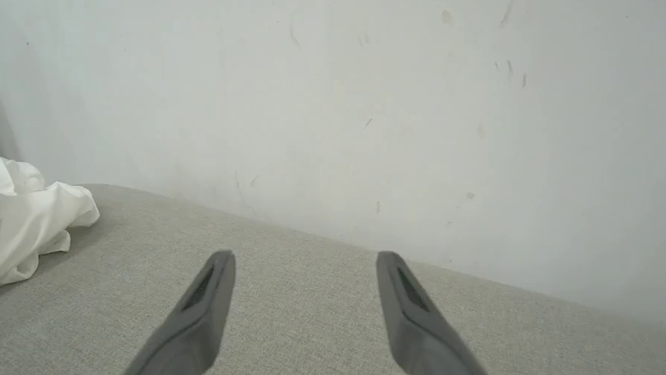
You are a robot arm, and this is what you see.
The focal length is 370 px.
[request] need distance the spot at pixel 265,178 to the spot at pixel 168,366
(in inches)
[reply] approximately 22.8 in
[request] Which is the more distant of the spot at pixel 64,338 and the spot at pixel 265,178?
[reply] the spot at pixel 265,178
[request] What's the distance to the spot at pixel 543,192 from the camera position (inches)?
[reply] approximately 18.7 in
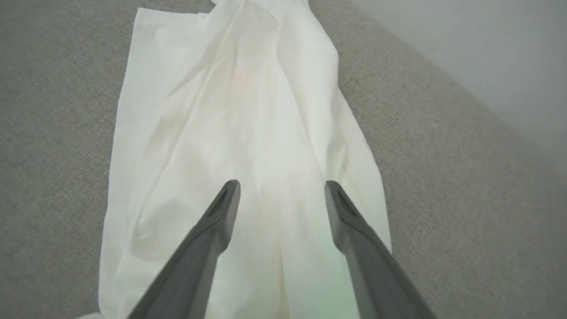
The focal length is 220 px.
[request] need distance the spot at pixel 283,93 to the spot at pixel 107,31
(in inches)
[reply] approximately 6.1 in
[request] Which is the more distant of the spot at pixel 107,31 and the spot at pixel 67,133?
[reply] the spot at pixel 107,31
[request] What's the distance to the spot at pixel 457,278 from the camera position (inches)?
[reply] approximately 6.4 in
